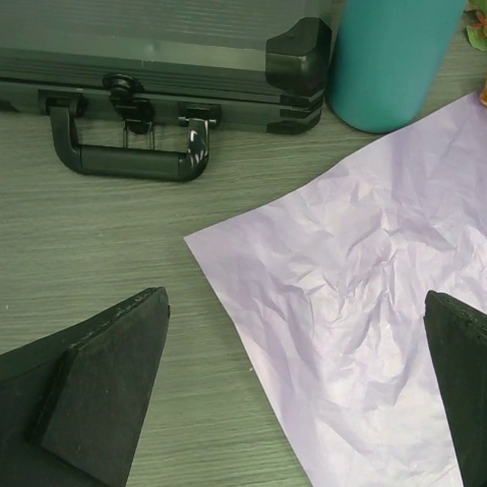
[request] Dragging the teal vase to the right in the image: toward the centre or away from the centre?
A) toward the centre B) away from the centre
[reply] B
[request] To get the crinkled lilac wrapping paper near (418, 220) out of the picture by the longest sideways route, do I slide it right or left?
A) right B) left
[reply] B
[request] If the gripper swept sideways toward the teal vase, which of its sides, left or right, would the gripper reach last, as seen from the camera?
A) left B) right
[reply] B
